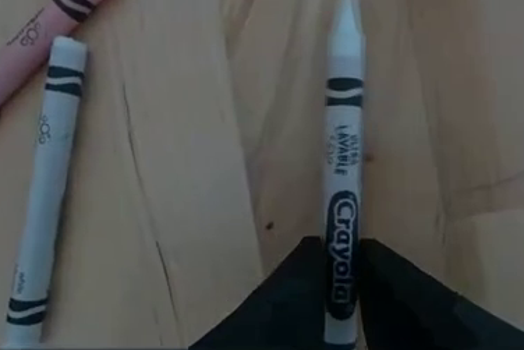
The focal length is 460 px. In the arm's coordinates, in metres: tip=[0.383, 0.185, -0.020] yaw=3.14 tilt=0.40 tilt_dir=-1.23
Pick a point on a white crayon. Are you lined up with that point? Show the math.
White crayon: at (340, 131)
Where the gripper would land: (346, 253)
Offset right in the picture ≈ -0.002 m
Offset up in the picture ≈ 0.029 m
Picture right, in the arm's axes = (cos(yaw), sin(yaw)) = (cos(3.14), sin(3.14)) = (-1.000, 0.002)
Picture up, in the arm's axes = (-sin(yaw), cos(yaw)) = (-0.002, -1.000)
Move = offset right * picture right + offset up * picture up = -0.002 * (-1.000, 0.002) + 0.029 * (-0.002, -1.000) = (0.002, -0.029) m
Goal = tip + move = (0.383, 0.185) + (0.002, -0.029) = (0.385, 0.156) m
Distance to move = sqrt(0.002^2 + (-0.029)^2) = 0.029 m
Lined up (within 0.02 m)? 0.029 >= 0.02, so no
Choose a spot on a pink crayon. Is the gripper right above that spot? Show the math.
Pink crayon: at (6, 61)
Where the gripper would land: (346, 253)
Offset right in the picture ≈ -0.090 m
Offset up in the picture ≈ 0.049 m
Picture right, in the arm's axes = (cos(yaw), sin(yaw)) = (cos(3.14), sin(3.14)) = (-1.000, 0.002)
Picture up, in the arm's axes = (-sin(yaw), cos(yaw)) = (-0.002, -1.000)
Move = offset right * picture right + offset up * picture up = -0.090 * (-1.000, 0.002) + 0.049 * (-0.002, -1.000) = (0.090, -0.049) m
Goal = tip + move = (0.383, 0.185) + (0.090, -0.049) = (0.473, 0.136) m
Distance to move = sqrt(0.090^2 + (-0.049)^2) = 0.102 m
Lined up (within 0.02 m)? 0.102 >= 0.02, so no
